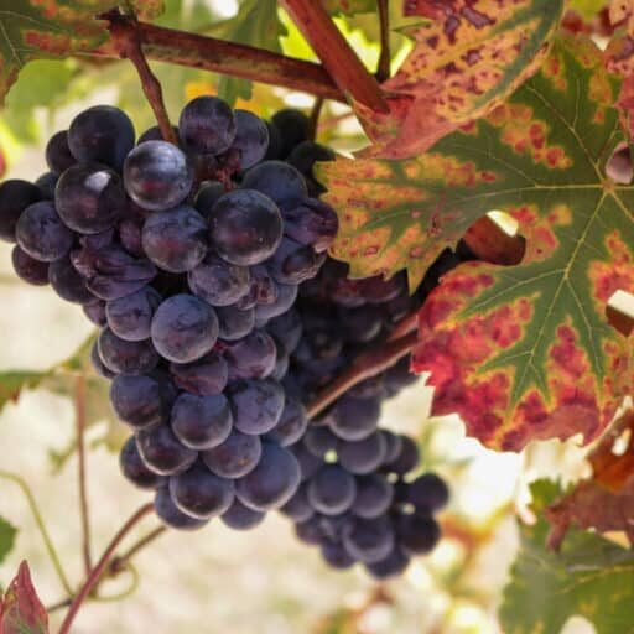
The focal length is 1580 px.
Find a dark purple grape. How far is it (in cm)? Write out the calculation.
Position in the image: (245, 227)
Edge pixels: (237, 190), (253, 263)
Size in pixels = √((253 - 237)² + (263 - 190)²) = 75 px
True size ≈ 1.6 cm
Distance = focal length · true size / size in pixels = 1580 · 1.6 / 75 = 33.7 cm
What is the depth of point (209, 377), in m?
0.366
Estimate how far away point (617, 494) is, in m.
0.435
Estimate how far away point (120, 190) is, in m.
0.346
